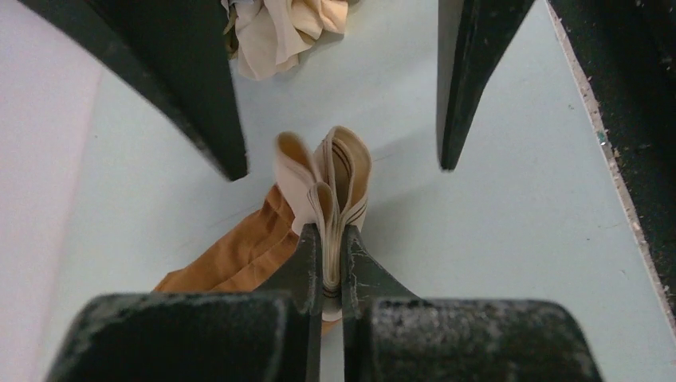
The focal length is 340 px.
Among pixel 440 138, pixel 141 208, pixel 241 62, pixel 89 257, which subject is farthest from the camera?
pixel 89 257

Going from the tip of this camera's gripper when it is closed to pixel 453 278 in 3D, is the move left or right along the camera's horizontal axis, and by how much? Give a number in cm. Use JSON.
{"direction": "right", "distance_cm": 5.5}

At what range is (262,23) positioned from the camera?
11.05 inches

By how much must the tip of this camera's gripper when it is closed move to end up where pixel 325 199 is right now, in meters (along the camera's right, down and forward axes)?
(-0.005, -0.016, -0.004)

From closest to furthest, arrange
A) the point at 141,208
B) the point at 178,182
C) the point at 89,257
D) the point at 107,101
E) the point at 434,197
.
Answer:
1. the point at 434,197
2. the point at 178,182
3. the point at 141,208
4. the point at 89,257
5. the point at 107,101

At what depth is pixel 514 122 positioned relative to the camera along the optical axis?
0.163 meters

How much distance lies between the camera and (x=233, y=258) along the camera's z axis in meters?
0.225

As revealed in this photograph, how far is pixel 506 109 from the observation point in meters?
0.167

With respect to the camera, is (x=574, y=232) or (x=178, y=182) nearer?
(x=574, y=232)

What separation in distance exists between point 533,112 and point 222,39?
0.138 m

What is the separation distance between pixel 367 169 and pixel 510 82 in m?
0.084

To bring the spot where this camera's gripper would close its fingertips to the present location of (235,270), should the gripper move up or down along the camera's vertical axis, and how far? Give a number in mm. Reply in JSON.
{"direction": "down", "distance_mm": 33}

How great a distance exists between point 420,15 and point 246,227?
0.572 ft

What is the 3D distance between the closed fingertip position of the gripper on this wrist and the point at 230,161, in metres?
0.054

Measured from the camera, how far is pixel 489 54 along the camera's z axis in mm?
85

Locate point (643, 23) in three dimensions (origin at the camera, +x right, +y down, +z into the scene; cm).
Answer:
(12.5, -7.0, 14.1)

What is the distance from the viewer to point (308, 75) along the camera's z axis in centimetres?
26.9

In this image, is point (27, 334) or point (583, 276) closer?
point (583, 276)

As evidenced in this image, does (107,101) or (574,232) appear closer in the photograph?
(574,232)

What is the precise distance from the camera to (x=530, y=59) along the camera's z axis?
0.165 meters

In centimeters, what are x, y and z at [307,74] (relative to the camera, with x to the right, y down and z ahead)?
(-2.6, -9.3, 27.1)

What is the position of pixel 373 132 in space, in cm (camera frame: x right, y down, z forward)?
(2.1, -3.7, 21.5)

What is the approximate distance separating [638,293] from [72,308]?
58.5 centimetres

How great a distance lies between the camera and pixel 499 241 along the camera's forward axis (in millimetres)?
153

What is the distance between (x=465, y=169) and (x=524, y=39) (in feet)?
0.234

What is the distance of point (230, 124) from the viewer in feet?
0.432

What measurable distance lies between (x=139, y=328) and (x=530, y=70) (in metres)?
0.186
